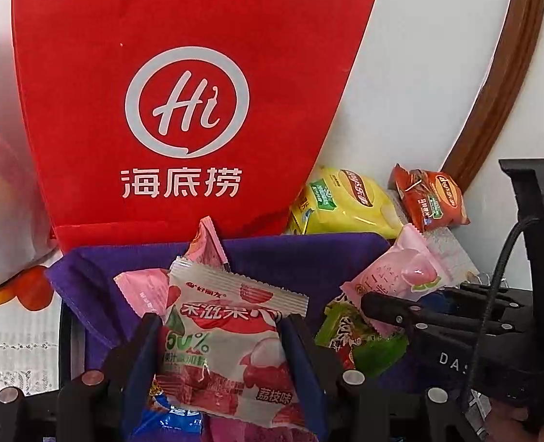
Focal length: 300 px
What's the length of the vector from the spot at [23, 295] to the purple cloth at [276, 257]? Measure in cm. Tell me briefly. approx 24.4 cm
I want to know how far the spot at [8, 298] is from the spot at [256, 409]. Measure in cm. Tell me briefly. 24.7 cm
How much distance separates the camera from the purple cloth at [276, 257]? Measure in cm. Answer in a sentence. It's roughly 28.7 cm from the lens.
